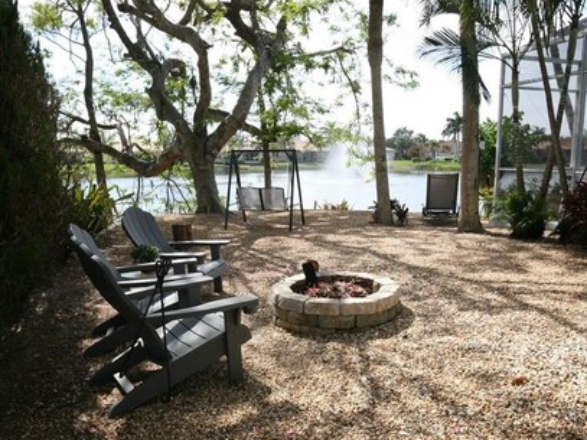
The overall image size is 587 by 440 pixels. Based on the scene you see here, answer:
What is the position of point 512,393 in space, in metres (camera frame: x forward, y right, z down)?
(2.86, 1.27, 1.00)

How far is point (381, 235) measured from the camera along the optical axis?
29.1 ft

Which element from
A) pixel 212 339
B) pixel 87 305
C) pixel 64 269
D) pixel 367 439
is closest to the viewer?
pixel 367 439

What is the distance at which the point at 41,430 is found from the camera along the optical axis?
103 inches

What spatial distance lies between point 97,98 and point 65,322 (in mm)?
13138

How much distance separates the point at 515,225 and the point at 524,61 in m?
4.08

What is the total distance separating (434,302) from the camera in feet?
15.6

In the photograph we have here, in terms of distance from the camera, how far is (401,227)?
33.7 feet

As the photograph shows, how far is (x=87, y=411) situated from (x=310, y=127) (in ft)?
46.6

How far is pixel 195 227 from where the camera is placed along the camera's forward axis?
9.96 meters

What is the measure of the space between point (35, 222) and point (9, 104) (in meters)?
0.82

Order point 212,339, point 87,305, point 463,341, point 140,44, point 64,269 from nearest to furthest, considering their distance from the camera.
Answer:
point 212,339
point 463,341
point 87,305
point 64,269
point 140,44

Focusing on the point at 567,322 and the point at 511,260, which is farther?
the point at 511,260

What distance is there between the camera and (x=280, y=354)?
12.0 ft

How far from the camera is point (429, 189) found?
38.0ft

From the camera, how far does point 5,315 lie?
11.0 ft

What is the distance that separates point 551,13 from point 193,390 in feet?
28.8

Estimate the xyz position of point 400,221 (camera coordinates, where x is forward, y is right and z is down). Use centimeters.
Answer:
(1081, 229, 4)

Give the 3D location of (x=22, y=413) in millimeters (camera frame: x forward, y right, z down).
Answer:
(2809, -1530, 1094)

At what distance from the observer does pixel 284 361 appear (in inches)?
138

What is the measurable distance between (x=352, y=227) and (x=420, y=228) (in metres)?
1.35

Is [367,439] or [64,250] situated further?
[64,250]

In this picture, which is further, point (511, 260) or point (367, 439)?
point (511, 260)
